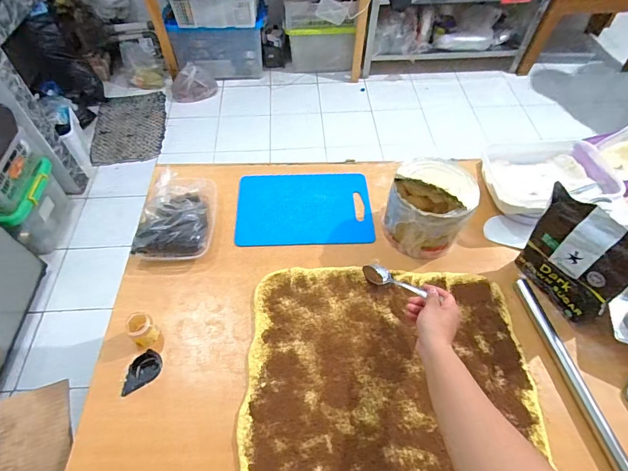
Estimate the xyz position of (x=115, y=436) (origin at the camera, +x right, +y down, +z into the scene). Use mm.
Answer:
(-301, 304, 553)

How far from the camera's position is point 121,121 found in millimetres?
2004

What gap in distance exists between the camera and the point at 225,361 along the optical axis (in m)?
0.621

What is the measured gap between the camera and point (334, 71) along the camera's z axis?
2209 mm

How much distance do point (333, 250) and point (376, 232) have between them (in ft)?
0.332

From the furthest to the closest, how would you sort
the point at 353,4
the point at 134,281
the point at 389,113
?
the point at 389,113, the point at 353,4, the point at 134,281

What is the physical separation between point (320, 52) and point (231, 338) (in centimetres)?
196.8

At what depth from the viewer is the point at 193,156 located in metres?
1.897

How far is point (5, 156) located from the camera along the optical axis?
1327 millimetres

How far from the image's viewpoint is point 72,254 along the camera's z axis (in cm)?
153.4

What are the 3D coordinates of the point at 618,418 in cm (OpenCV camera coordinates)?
(47.0, 28.4, 59.1)

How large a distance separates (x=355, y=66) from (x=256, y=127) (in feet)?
2.192

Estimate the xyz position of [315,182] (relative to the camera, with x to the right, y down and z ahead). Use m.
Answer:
(0.001, -0.125, 0.880)

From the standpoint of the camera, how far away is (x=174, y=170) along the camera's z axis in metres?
0.807

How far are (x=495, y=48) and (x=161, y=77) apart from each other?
1.890m

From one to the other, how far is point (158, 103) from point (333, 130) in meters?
1.007

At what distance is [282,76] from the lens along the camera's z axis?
223.1 cm

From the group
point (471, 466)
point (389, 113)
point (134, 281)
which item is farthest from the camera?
point (389, 113)

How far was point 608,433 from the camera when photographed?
557 mm

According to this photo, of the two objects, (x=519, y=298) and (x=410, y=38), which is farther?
(x=410, y=38)

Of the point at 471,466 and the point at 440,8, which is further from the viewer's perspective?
the point at 440,8

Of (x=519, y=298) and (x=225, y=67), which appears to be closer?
(x=519, y=298)

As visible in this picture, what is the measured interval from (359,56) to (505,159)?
1444 mm
